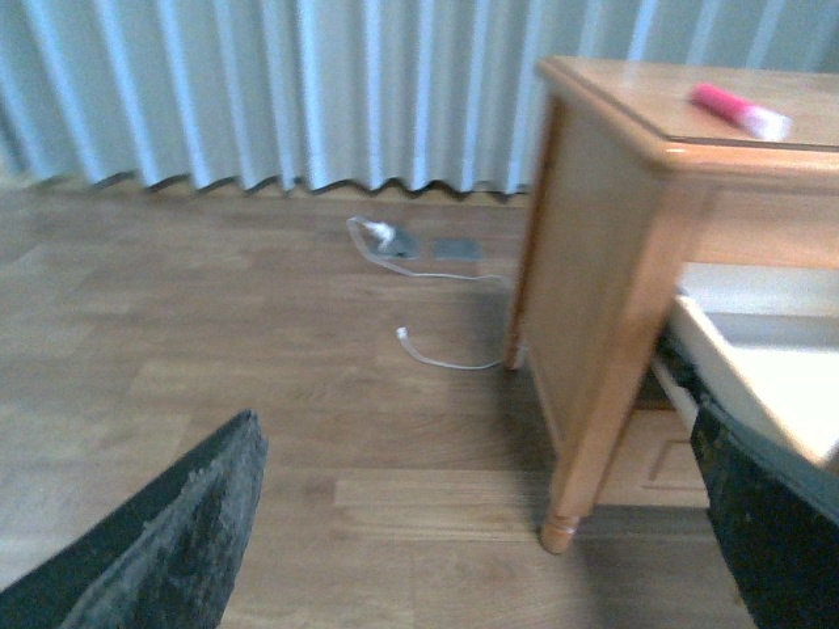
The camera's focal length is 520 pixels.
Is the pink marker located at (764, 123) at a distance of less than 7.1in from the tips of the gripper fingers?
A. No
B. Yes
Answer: A
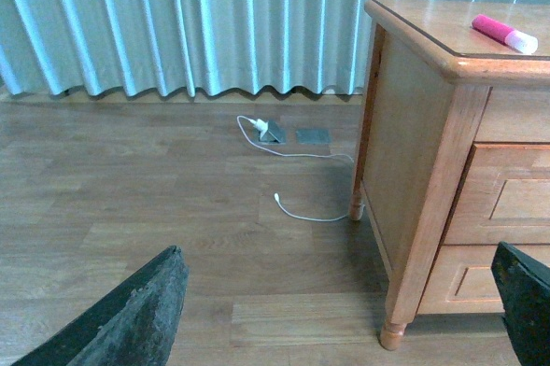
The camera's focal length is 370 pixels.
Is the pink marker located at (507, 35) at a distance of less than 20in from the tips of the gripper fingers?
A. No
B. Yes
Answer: B
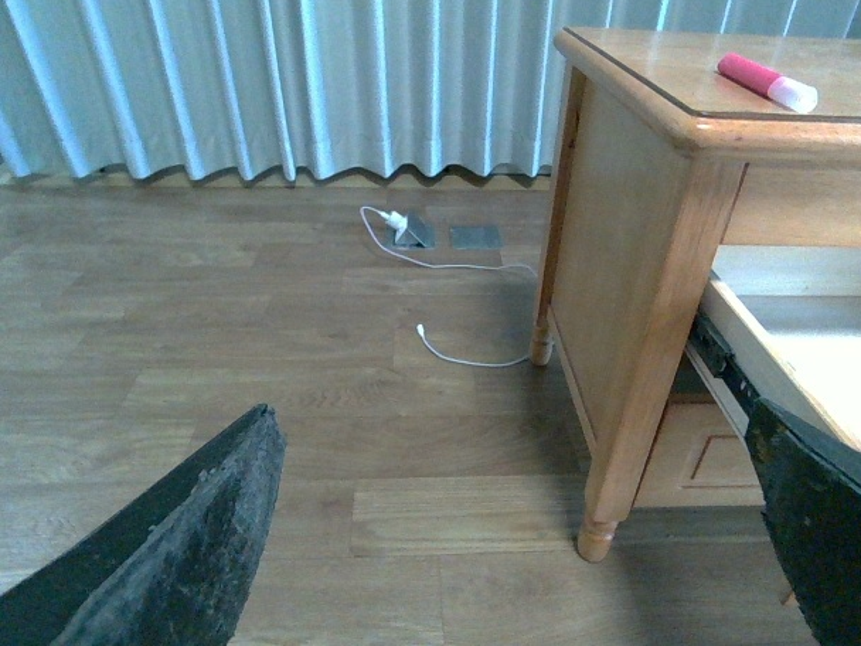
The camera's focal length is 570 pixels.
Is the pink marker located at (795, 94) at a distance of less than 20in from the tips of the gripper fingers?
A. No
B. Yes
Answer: B
